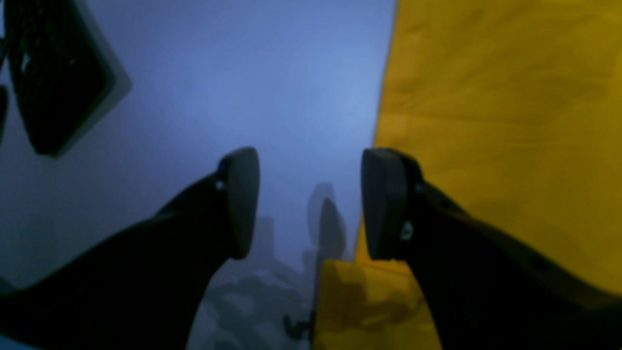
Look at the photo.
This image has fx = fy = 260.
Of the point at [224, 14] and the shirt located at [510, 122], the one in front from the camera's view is the shirt located at [510, 122].
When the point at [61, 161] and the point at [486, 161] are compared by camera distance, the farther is the point at [61, 161].
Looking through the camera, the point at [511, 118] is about 158 mm away.
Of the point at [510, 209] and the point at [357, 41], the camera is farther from the point at [357, 41].
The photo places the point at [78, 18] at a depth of 268 mm.
